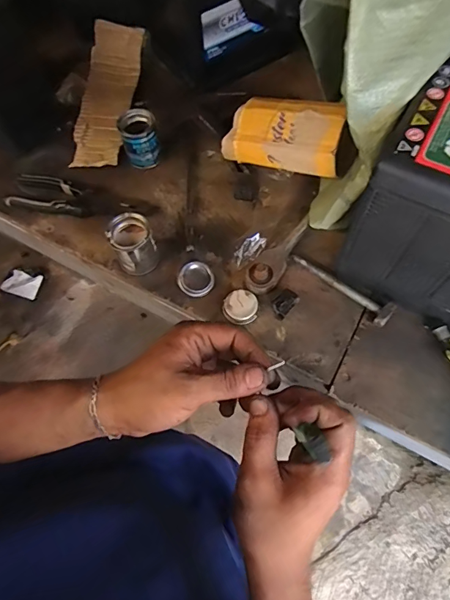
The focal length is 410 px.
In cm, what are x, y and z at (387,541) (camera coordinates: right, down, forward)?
(48.3, 71.7, 122.0)

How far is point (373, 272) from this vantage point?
477 millimetres

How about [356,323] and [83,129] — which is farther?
[83,129]

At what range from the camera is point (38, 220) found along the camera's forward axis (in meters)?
0.59

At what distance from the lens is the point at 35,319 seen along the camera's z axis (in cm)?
165.0

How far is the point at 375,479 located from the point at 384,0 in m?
1.34

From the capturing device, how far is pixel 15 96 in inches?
23.00

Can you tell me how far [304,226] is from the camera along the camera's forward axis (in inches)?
21.49

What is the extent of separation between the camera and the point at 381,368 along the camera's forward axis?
476mm

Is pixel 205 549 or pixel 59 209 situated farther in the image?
pixel 59 209

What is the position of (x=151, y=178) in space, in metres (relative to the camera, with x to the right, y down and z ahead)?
(-0.108, -0.180, 0.610)

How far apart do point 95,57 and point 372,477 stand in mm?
1371

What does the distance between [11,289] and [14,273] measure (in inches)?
2.55

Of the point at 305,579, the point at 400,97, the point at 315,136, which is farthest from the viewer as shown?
the point at 315,136

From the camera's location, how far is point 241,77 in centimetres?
71.8

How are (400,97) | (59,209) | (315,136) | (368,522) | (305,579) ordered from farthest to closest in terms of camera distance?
(368,522), (59,209), (315,136), (400,97), (305,579)

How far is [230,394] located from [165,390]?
0.155ft

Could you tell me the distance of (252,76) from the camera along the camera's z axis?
72.5 centimetres

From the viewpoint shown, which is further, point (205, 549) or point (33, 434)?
point (205, 549)

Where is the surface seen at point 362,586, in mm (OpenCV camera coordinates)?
(390, 812, 1160)

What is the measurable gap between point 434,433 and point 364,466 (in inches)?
39.67

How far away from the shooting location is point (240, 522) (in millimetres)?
286

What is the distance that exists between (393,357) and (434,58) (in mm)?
307
